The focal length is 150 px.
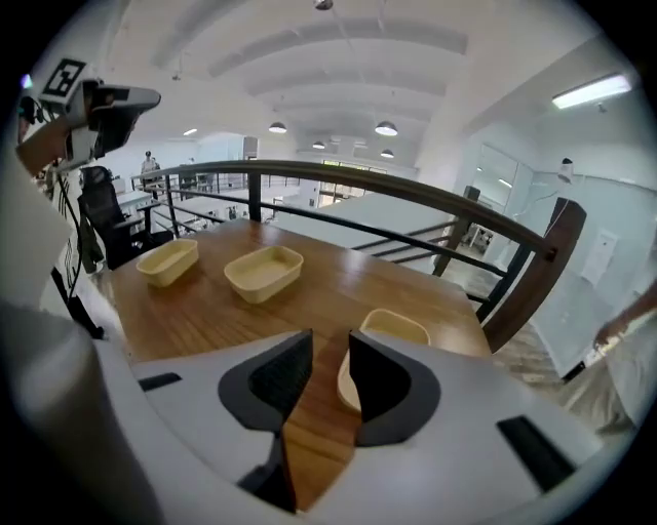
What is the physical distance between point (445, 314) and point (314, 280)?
36.9 cm

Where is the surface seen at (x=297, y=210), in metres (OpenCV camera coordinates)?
(-0.171, -0.235, 0.772)

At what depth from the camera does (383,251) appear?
2403 millimetres

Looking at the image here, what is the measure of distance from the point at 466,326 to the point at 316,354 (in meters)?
0.399

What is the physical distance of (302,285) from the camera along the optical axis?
0.373 meters

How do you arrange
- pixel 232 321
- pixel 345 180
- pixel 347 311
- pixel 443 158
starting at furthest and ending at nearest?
pixel 443 158 > pixel 345 180 > pixel 347 311 > pixel 232 321

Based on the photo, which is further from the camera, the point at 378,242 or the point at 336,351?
the point at 378,242

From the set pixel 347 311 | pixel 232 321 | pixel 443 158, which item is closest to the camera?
pixel 232 321

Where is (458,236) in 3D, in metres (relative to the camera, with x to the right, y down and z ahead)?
(1.760, -0.276, 1.784)

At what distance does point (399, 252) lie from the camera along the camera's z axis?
2320 millimetres

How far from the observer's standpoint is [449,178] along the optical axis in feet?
8.642

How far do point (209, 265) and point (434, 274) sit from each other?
2.676 m

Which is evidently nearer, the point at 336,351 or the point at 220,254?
the point at 336,351

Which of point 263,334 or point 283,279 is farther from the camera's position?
point 283,279

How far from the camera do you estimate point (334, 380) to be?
0.198 meters

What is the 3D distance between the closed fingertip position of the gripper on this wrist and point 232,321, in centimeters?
23.4

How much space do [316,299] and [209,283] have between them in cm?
25.5

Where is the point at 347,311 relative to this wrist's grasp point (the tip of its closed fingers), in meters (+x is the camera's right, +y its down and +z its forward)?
(0.044, 0.067, 0.221)

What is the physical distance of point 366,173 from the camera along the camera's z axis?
0.557 metres

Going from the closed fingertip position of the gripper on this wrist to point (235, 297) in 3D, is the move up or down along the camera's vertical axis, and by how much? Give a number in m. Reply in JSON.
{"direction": "down", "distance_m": 0.035}

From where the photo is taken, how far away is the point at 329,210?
95.95 inches

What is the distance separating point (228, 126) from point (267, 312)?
650.9cm

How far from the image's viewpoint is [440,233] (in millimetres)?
1942

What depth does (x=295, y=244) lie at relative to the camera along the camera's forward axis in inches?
21.67

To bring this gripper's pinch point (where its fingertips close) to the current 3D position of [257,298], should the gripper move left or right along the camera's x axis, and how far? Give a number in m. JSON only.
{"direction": "left", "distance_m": 0.141}

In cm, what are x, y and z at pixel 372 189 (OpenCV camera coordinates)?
(16.5, -26.7, 57.8)

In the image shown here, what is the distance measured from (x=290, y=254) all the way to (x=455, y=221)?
2283mm
